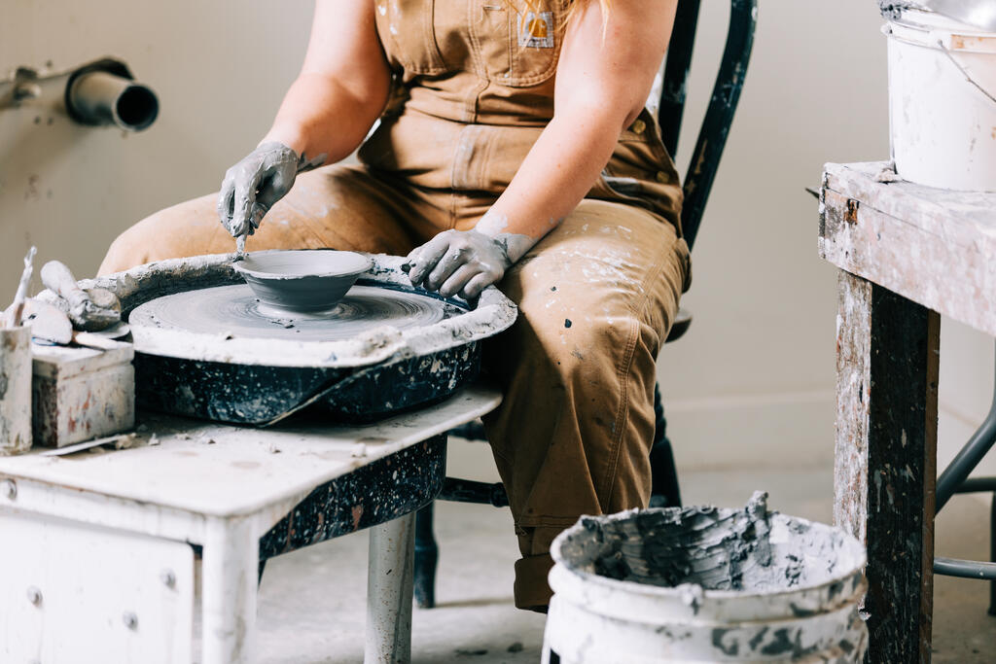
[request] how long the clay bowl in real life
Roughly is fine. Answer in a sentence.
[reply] The actual length of the clay bowl is close to 0.1m.
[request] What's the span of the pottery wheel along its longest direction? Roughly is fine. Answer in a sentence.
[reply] The true length of the pottery wheel, not its pixel size, is 0.3m.
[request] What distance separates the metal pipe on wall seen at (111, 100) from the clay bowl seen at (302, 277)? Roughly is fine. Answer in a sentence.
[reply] The segment joining the metal pipe on wall seen at (111, 100) and the clay bowl seen at (302, 277) has a length of 0.7m.
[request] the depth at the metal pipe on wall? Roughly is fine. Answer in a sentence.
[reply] The depth of the metal pipe on wall is 2.2m.
